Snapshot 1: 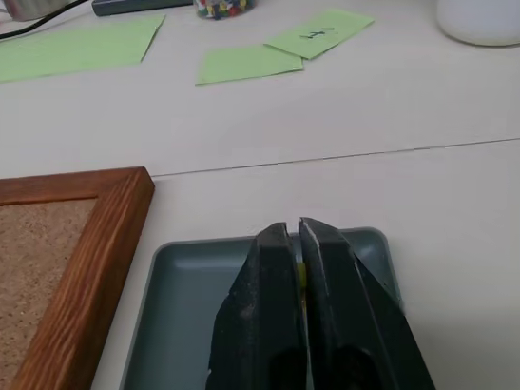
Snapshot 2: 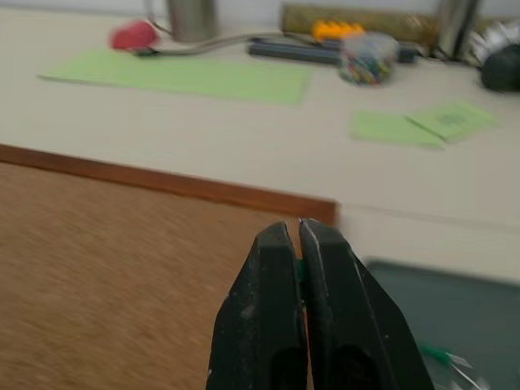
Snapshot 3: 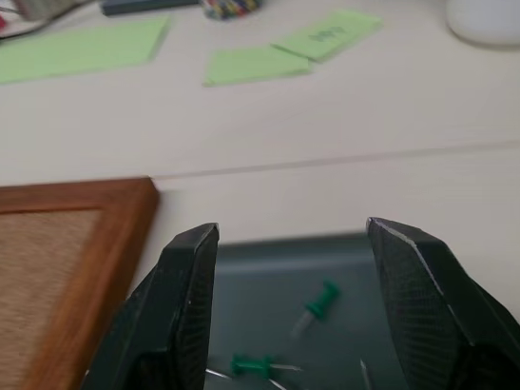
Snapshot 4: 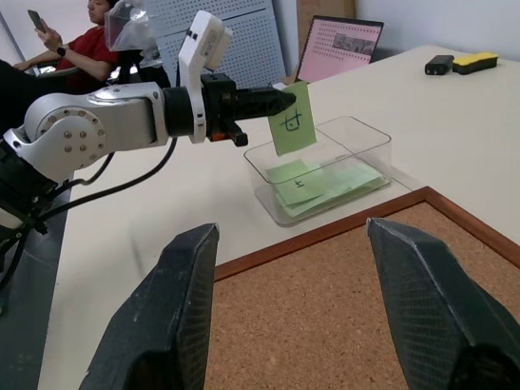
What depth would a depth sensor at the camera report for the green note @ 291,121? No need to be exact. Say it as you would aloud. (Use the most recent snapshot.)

Forty-two centimetres.

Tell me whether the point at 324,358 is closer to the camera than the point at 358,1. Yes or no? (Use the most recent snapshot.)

Yes.

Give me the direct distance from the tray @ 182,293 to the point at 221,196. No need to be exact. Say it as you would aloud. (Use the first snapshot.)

Six centimetres.

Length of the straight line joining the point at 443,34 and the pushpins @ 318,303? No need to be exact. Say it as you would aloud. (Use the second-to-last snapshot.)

Twenty-four centimetres.

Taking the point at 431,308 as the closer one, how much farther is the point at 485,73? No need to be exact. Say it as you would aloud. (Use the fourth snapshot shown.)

Fifty-nine centimetres.

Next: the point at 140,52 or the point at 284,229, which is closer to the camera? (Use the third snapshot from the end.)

The point at 284,229.

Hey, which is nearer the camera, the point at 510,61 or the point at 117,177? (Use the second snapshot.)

The point at 117,177.

